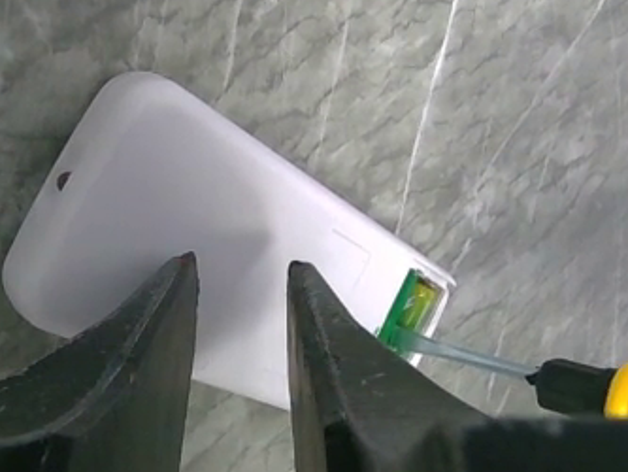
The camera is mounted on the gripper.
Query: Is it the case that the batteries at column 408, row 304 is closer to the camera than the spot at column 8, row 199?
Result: no
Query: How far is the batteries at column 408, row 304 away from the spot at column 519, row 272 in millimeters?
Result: Between the batteries at column 408, row 304 and the spot at column 519, row 272, the distance is 80 mm.
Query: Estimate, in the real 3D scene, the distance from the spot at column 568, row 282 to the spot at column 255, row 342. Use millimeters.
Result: The segment joining the spot at column 568, row 282 and the spot at column 255, row 342 has a length of 178 mm.
